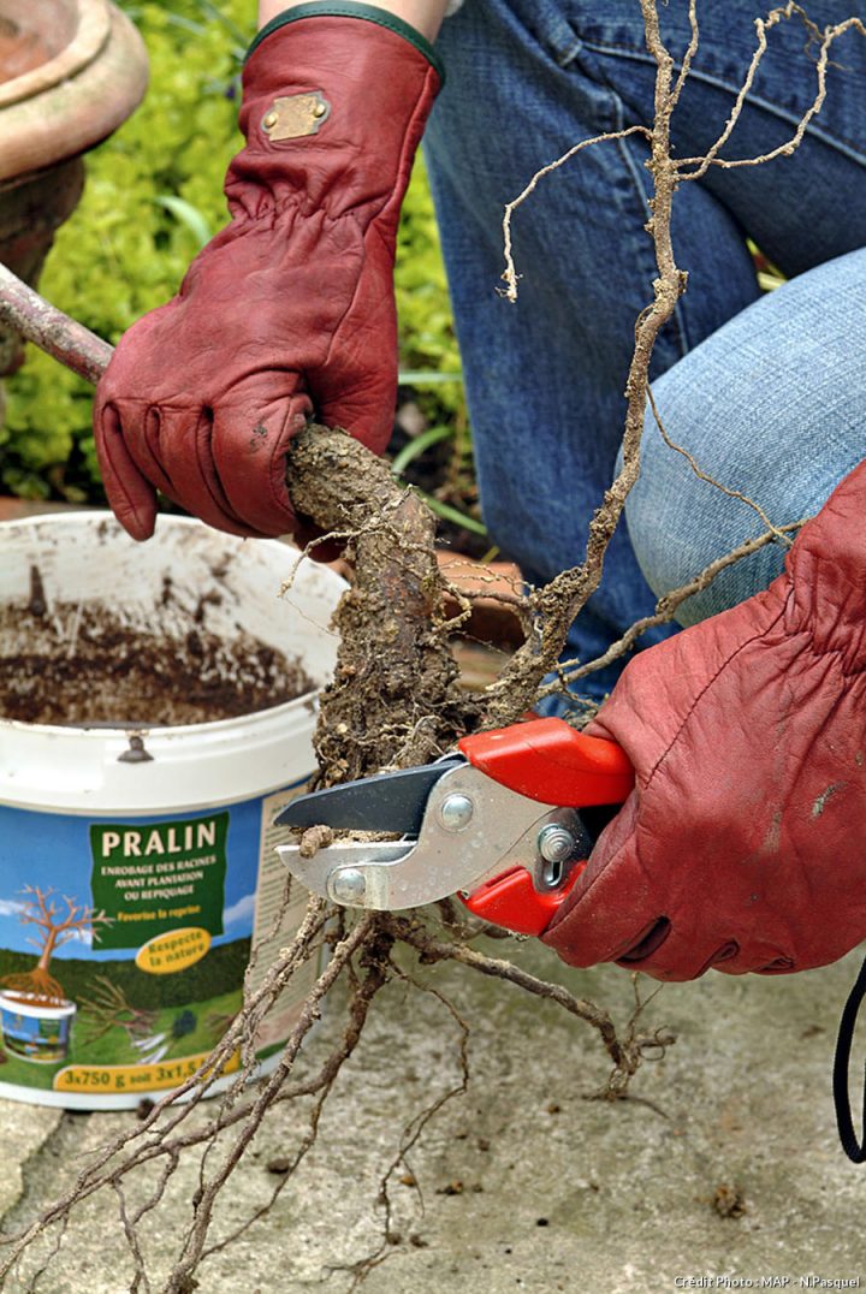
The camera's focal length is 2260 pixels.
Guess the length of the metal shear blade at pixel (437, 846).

I'd say 3.9 inches.

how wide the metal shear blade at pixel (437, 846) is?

Just about 1.7 inches.

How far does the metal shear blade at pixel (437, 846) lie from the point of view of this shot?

Close to 29.2 inches.

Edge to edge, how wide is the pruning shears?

Close to 2.4 inches.

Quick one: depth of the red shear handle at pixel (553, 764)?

It's about 28.7 inches away.

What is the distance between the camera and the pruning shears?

Maybe 29.1 inches.

